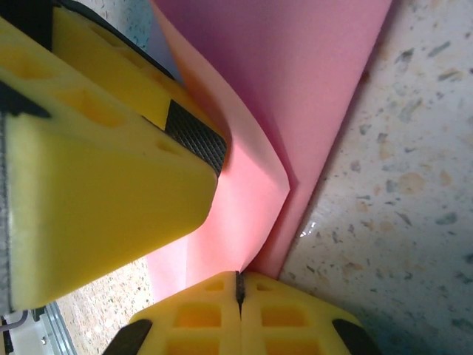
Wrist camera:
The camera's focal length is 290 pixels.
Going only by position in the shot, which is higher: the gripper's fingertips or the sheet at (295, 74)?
the sheet at (295, 74)
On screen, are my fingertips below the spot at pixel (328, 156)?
yes
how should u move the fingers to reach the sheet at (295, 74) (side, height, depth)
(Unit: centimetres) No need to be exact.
1 right, then 6 up, then 1 forward
